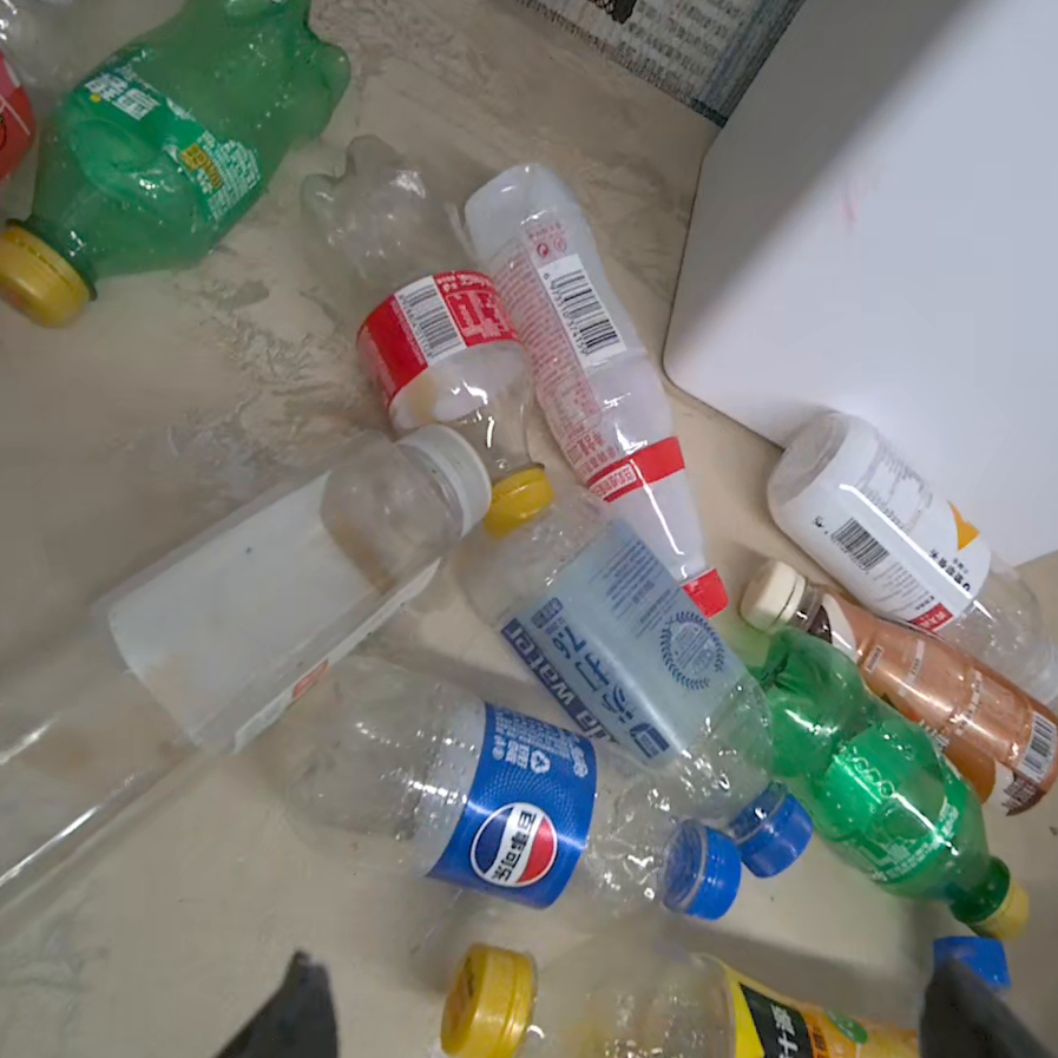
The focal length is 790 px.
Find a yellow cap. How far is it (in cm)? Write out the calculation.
Position in the image: (487, 1006)
Edge pixels: (445, 999), (529, 1017)
Span in the image = sqrt((529 - 445)^2 + (1017 - 999)^2) = 86 px
Actual span ≈ 2.7 cm
Distance from the camera = focal length * actual span / span in the image = 790 * 2.7 / 86 = 24.8 cm
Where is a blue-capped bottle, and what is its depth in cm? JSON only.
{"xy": [455, 790], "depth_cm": 23.6}
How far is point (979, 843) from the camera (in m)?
0.337
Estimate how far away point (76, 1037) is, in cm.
21.8
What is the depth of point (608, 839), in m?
0.255
